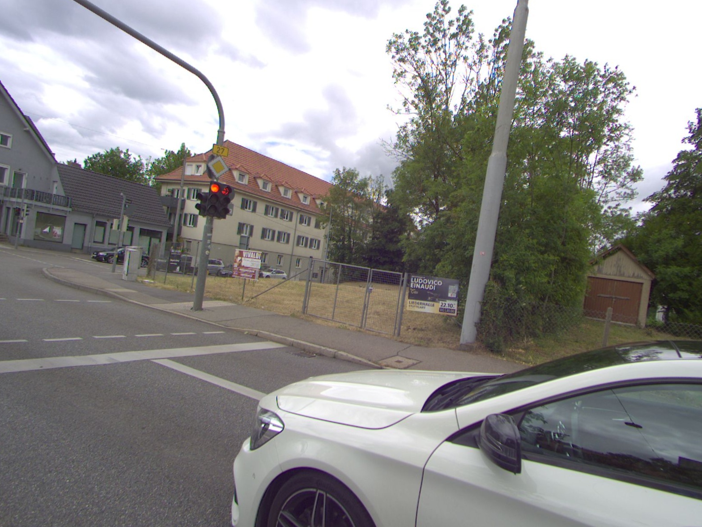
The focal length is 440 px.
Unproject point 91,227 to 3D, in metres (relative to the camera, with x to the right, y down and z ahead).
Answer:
(-22.33, -2.98, 39.56)

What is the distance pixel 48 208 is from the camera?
36629 millimetres

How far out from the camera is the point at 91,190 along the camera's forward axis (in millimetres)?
41047

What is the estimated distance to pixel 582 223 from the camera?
13011 millimetres

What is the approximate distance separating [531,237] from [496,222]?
237 cm

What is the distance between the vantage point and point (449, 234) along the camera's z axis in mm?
11820

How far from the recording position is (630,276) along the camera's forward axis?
67.9ft

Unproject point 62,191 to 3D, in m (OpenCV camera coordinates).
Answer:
(-24.40, -5.81, 39.23)

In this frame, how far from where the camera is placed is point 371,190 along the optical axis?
165 feet

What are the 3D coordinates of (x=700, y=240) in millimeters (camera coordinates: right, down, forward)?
(15811, -1015, 19108)

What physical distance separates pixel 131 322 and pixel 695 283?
22040mm

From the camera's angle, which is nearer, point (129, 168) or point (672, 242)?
point (672, 242)

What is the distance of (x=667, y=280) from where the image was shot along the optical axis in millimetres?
19357

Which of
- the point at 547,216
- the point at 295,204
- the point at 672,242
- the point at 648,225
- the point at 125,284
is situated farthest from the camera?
the point at 295,204

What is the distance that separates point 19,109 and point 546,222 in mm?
42513

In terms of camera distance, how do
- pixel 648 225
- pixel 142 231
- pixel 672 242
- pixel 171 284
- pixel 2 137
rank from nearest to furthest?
pixel 171 284 → pixel 672 242 → pixel 648 225 → pixel 2 137 → pixel 142 231

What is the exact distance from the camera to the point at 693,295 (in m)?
19.1

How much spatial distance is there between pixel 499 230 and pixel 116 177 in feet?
174

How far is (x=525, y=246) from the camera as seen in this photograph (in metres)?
10.3

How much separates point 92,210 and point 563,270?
39.4 m

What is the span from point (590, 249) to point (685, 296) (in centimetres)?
970

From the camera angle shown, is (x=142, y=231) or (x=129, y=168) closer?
(x=142, y=231)
